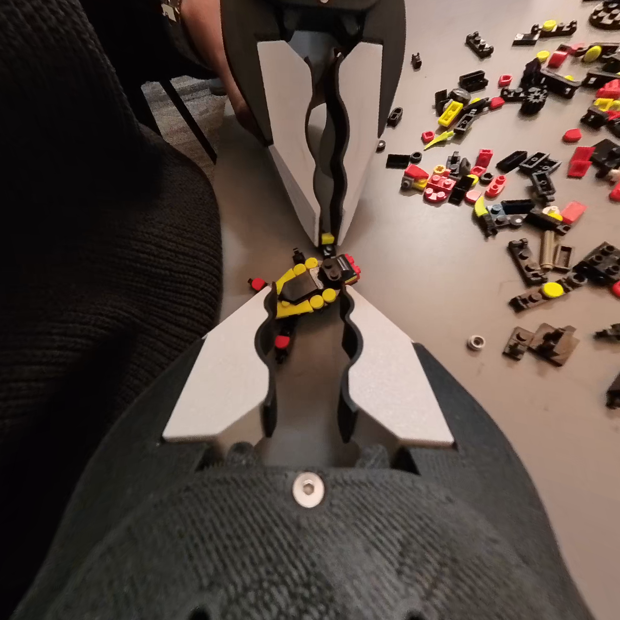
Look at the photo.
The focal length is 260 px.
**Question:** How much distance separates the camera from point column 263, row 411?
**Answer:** Roughly 0.070 m from the viewpoint.

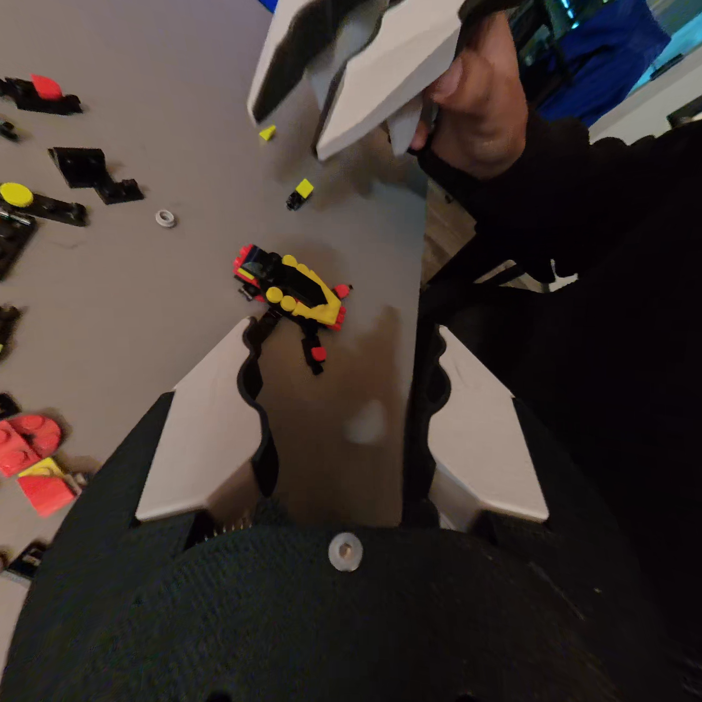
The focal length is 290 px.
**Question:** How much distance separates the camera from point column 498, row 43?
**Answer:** Roughly 0.155 m from the viewpoint.

